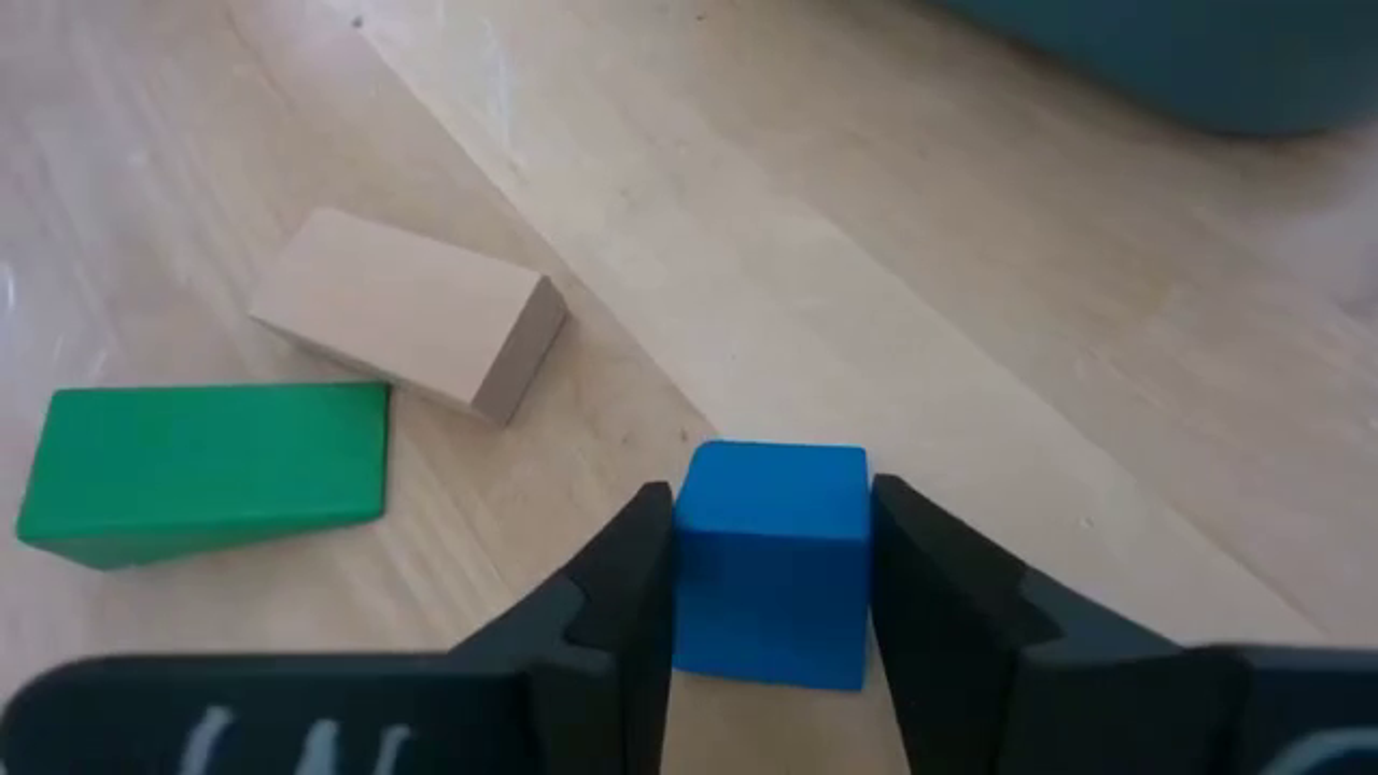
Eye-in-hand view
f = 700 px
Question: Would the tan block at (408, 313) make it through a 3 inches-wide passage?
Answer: yes

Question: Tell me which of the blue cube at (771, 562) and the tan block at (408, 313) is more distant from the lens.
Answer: the tan block

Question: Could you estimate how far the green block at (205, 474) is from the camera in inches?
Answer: 5.1 inches

